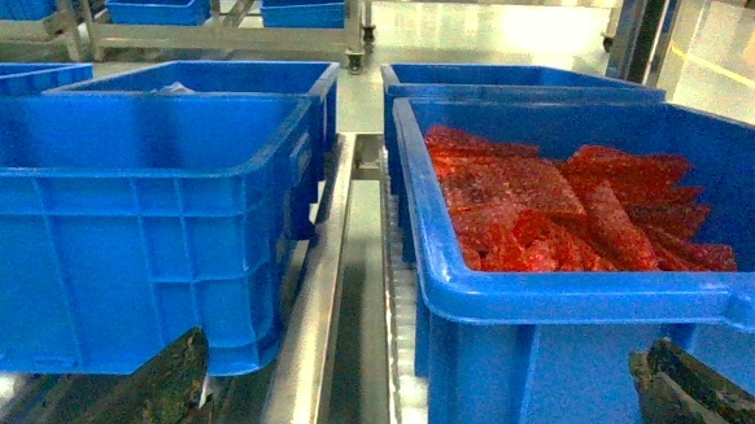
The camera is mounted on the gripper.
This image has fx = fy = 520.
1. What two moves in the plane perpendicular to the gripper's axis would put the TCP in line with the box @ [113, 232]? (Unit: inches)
left 7.1, down 4.0
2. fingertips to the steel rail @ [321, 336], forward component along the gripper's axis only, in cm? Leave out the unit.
24.2
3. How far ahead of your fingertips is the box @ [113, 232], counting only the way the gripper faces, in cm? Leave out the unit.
21.5
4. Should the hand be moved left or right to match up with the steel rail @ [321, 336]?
left
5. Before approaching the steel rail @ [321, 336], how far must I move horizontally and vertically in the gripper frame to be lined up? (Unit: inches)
left 2.0, down 8.5
